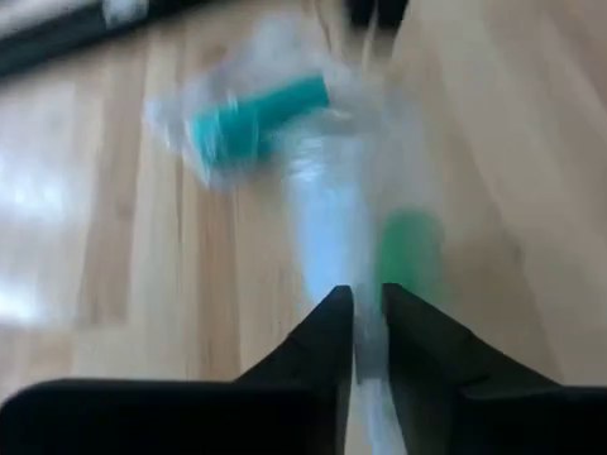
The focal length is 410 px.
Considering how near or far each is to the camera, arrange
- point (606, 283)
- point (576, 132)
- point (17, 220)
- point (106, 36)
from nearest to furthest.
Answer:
point (606, 283), point (576, 132), point (17, 220), point (106, 36)

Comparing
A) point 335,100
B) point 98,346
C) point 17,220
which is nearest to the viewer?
point 98,346

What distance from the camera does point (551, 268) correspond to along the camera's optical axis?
0.23 meters

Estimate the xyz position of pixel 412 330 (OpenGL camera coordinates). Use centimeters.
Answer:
(2.0, -1.9, -7.5)

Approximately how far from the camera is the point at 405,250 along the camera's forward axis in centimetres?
25.6

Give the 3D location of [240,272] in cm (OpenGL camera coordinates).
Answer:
(-4.3, -3.1, -28.9)

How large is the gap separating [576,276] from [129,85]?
1.392 ft

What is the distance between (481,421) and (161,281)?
0.939 ft

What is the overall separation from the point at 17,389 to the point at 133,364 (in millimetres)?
95

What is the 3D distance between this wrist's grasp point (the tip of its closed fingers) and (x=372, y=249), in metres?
0.15

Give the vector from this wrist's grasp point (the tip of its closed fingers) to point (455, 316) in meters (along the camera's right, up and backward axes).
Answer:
(0.073, -0.032, -0.124)

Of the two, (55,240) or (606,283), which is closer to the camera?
(606,283)

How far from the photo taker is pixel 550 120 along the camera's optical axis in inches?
10.59

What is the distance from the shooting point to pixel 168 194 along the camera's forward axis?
0.34 m

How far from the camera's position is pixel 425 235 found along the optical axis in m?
0.26

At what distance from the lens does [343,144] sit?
1.008 ft

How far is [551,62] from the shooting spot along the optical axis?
28.9 cm

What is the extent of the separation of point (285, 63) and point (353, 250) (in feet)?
0.66

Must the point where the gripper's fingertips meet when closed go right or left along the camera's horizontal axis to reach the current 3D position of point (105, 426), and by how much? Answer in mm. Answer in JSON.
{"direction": "left", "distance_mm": 32}

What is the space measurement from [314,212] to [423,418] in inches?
8.96

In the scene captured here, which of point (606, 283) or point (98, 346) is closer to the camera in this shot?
point (606, 283)

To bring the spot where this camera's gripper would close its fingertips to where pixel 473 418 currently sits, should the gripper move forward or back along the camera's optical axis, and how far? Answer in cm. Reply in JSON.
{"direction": "back", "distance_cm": 5.7}

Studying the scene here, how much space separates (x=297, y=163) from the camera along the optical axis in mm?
315

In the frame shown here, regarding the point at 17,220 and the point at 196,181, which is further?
the point at 17,220

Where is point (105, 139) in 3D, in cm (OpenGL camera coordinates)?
(-18.7, 8.3, -39.8)

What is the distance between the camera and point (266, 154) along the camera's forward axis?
0.999 feet

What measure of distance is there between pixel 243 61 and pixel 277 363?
375 mm
